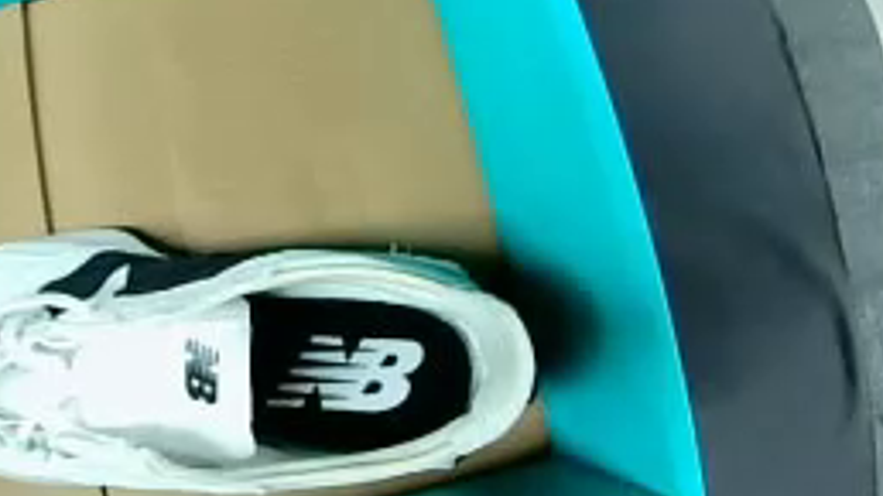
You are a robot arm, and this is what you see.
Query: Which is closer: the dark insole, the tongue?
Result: the tongue
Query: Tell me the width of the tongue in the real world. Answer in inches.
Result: roughly 1.7 in
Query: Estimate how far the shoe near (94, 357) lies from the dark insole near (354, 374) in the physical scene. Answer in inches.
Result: roughly 4.0 in
